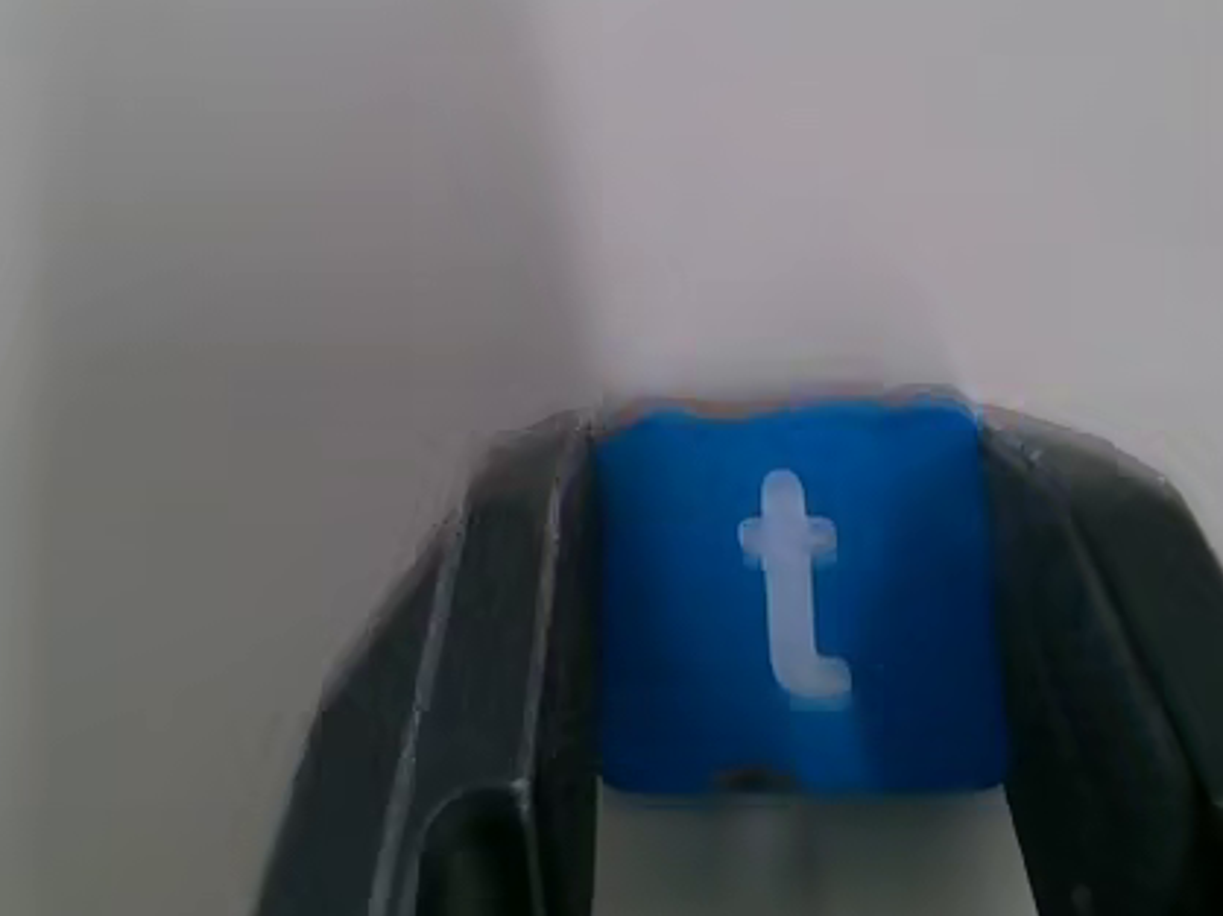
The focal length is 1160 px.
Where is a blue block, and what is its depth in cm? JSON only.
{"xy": [794, 551], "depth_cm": 9.3}
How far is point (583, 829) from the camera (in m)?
0.077
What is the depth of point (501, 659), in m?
0.066
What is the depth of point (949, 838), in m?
0.087
